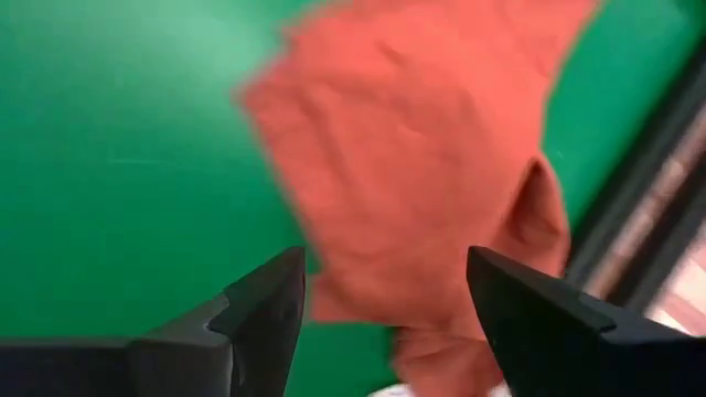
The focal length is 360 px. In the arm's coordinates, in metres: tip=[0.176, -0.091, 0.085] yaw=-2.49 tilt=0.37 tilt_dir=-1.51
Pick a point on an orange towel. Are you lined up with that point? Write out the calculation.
Orange towel: at (395, 103)
Spot straight below the gripper: (344, 227)
Offset right in the picture ≈ 0.026 m
Offset up in the picture ≈ 0.064 m
Picture right, in the arm's axes = (cos(yaw), sin(yaw)) = (cos(-2.49), sin(-2.49)) = (-0.795, -0.606)
Picture up, in the arm's axes = (-sin(yaw), cos(yaw)) = (0.606, -0.795)
Move = offset right · picture right + offset up · picture up = 0.026 · (-0.795, -0.606) + 0.064 · (0.606, -0.795) = (0.018, -0.067) m
Goal = tip + move = (0.176, -0.091) + (0.018, -0.067) = (0.194, -0.158) m
Length of the move = √(0.018² + (-0.067)²) = 0.069 m
Lined up (within 0.02 m)? 0.069 ≥ 0.02, so no
